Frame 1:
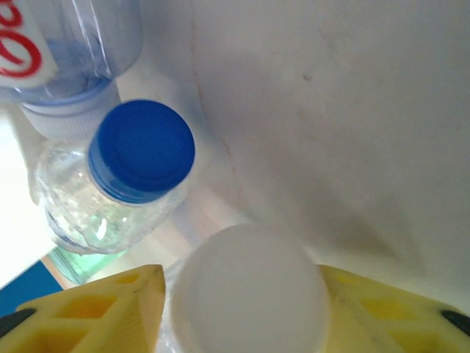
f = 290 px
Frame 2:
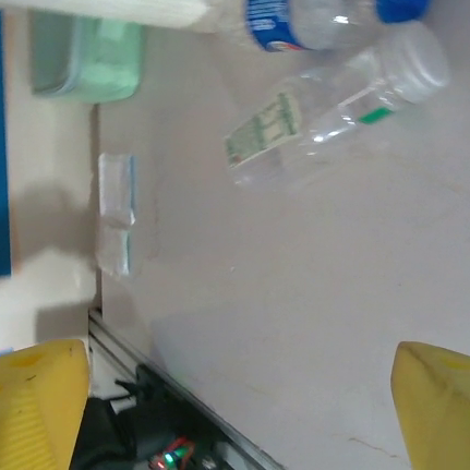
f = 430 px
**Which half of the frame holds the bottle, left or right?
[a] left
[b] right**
b

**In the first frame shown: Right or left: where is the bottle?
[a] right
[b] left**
b

